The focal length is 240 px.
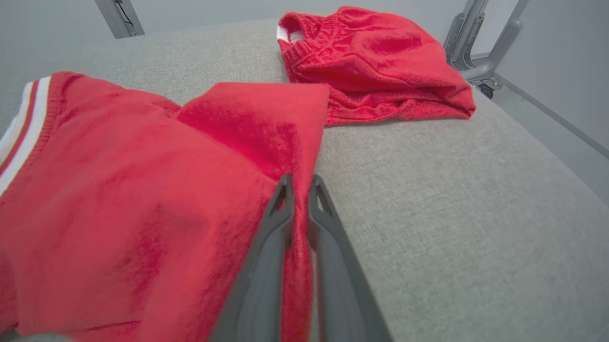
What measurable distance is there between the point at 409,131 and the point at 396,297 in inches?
4.91

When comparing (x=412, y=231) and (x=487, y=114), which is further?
(x=487, y=114)

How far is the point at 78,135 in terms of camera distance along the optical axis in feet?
0.444

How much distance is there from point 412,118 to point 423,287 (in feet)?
0.424

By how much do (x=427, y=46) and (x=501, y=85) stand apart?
2.554ft

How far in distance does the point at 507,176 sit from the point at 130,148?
0.244 m

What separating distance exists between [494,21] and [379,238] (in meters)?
1.018

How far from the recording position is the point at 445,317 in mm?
110

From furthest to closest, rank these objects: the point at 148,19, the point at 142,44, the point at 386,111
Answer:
the point at 148,19
the point at 142,44
the point at 386,111

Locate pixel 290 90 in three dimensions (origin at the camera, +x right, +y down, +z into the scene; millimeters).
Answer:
(-8, -46, 138)

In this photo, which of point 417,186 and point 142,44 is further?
point 142,44

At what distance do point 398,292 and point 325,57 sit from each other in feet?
0.563

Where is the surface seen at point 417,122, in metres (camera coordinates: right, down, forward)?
(0.095, -0.038, 0.194)

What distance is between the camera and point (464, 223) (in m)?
0.140

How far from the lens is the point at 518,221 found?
0.465 feet

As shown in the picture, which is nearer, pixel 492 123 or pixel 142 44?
pixel 492 123

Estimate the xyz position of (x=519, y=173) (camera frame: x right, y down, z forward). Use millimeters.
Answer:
(158, 4, 166)

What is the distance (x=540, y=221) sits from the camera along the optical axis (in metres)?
0.142

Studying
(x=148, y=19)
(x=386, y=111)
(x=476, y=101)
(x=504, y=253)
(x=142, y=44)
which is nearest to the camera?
(x=504, y=253)

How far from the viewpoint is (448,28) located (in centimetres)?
75.7

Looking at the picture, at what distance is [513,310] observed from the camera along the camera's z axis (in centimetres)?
11.2

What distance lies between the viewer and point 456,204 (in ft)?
0.484

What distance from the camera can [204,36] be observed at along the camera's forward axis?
0.301 metres
